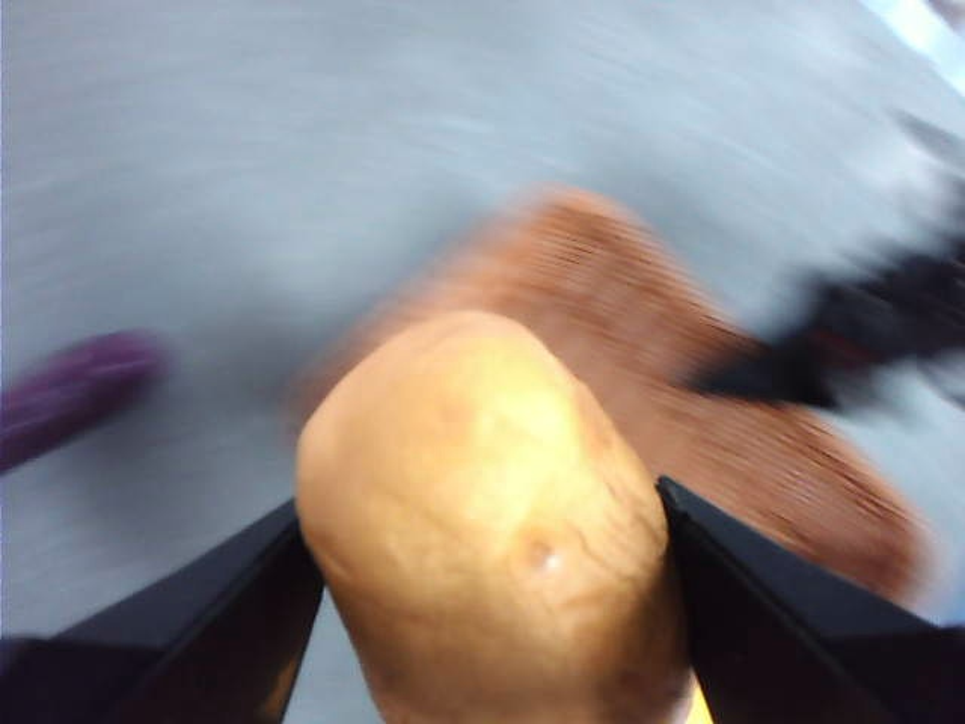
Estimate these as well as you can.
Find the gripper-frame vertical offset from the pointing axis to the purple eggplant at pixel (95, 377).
down by 2.4 in
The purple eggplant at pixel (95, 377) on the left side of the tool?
yes
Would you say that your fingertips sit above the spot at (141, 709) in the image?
yes
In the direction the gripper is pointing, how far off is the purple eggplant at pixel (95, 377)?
roughly 8.6 in
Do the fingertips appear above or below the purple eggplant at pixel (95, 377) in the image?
below
